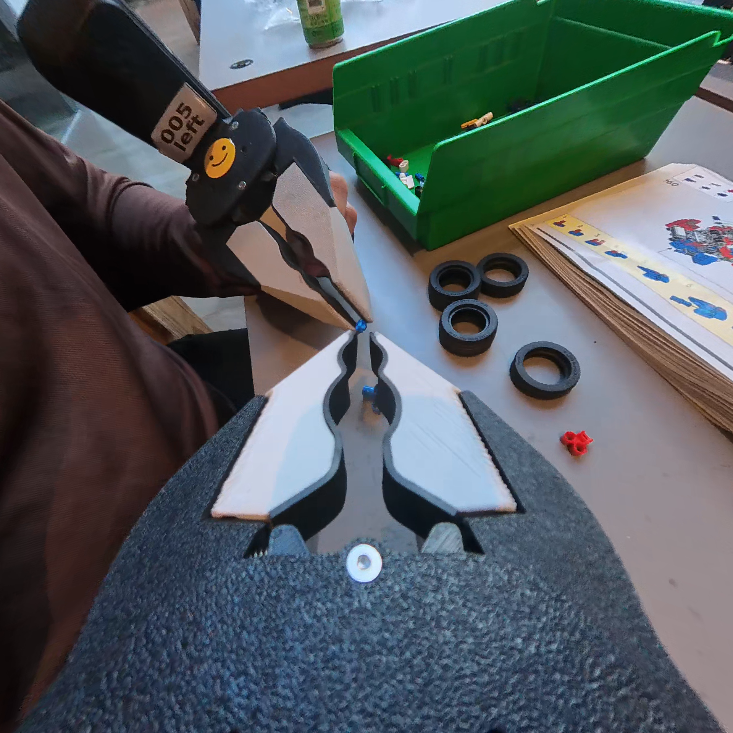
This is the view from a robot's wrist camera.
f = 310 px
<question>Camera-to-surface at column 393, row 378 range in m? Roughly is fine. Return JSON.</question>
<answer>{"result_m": 0.10}</answer>
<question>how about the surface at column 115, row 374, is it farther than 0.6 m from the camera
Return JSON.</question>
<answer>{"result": false}</answer>
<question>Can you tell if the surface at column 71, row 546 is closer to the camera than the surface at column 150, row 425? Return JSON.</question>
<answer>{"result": true}</answer>
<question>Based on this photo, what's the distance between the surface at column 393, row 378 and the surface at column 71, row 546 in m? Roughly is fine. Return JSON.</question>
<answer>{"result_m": 0.22}</answer>
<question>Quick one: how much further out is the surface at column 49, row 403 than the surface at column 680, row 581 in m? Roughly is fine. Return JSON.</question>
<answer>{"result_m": 0.03}</answer>
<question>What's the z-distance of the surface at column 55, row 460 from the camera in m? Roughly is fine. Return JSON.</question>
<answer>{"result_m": 0.18}</answer>
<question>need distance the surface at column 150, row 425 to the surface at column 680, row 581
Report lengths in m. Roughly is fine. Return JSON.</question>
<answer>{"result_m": 0.35}</answer>
